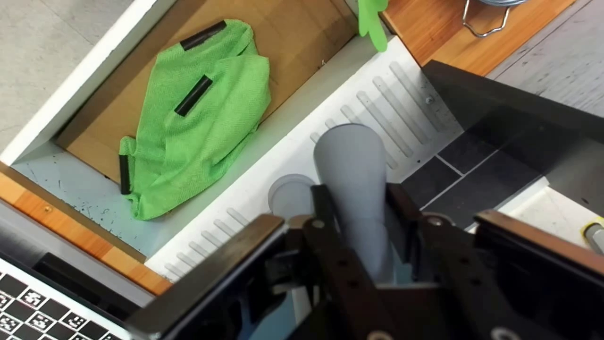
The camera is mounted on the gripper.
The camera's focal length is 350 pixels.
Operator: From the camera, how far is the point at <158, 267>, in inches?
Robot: 14.0in
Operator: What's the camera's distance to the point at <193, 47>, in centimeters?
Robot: 34.2cm
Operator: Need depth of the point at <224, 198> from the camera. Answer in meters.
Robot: 0.331m
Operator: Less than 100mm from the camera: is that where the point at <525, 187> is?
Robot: nope
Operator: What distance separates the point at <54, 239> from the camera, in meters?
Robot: 0.317m
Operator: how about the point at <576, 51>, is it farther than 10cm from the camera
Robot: yep
